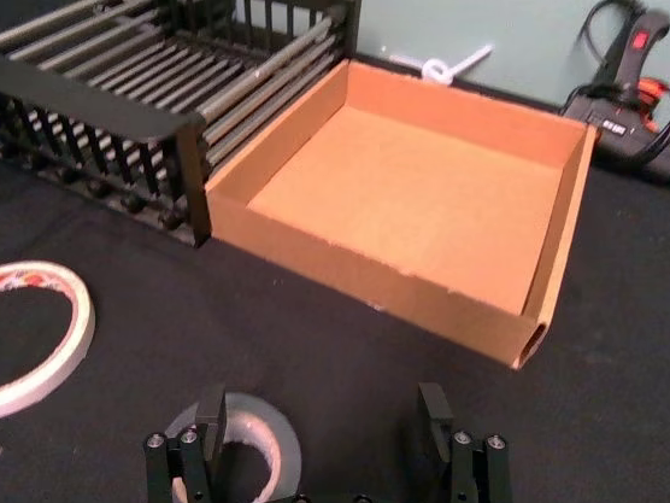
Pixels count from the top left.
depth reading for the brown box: 13.3in
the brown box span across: 8.0in
